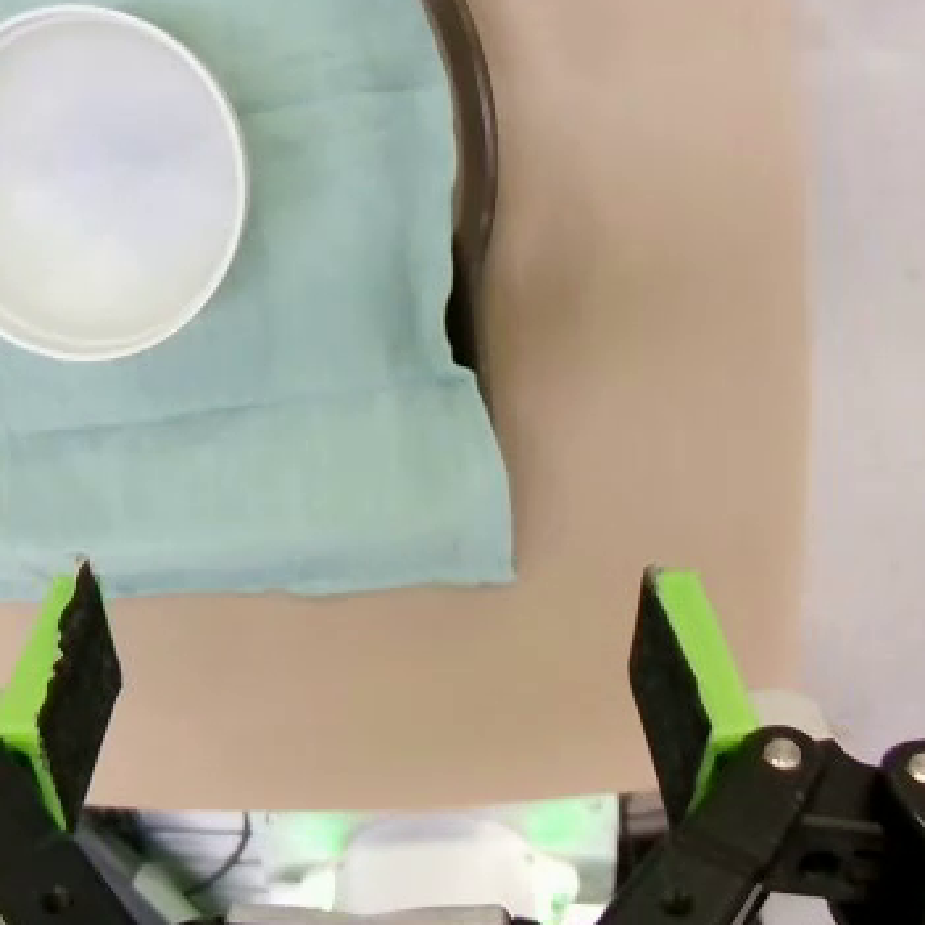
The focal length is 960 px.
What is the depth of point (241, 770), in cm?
41.3
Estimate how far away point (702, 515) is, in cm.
35.7
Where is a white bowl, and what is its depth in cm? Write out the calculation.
Pixel: (80, 180)
Edge pixels: (80, 6), (80, 359)
Size in the image = 359 - 6 = 353 px
Real size ≈ 11.9 cm
Depth = focal length · real size / size in the image = 960 · 11.9 / 353 = 32.4 cm
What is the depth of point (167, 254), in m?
0.326
